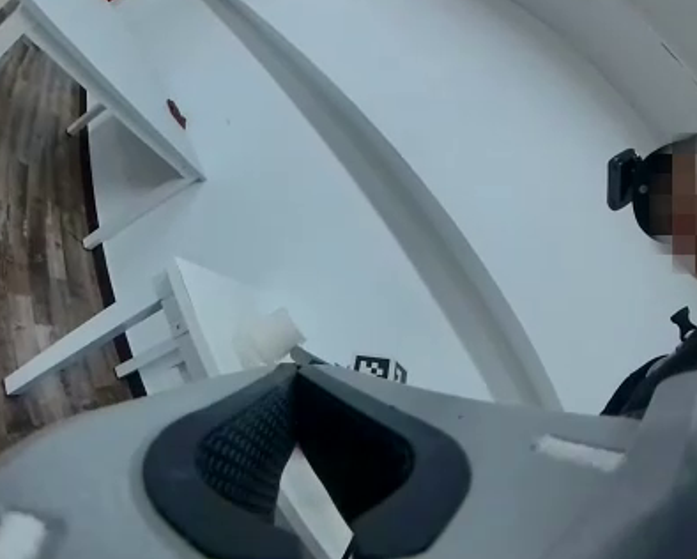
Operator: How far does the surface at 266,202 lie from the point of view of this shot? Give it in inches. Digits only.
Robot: 41.1
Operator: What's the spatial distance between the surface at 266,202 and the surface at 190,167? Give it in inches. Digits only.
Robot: 14.5
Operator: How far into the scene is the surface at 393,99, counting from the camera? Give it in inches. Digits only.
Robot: 38.8
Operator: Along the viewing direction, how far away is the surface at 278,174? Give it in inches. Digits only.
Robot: 42.0
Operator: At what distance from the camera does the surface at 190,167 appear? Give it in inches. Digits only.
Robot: 36.6
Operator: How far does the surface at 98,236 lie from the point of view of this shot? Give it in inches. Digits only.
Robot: 37.3
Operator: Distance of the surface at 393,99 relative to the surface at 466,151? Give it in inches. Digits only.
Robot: 14.5
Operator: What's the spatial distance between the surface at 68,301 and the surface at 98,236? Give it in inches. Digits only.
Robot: 15.4
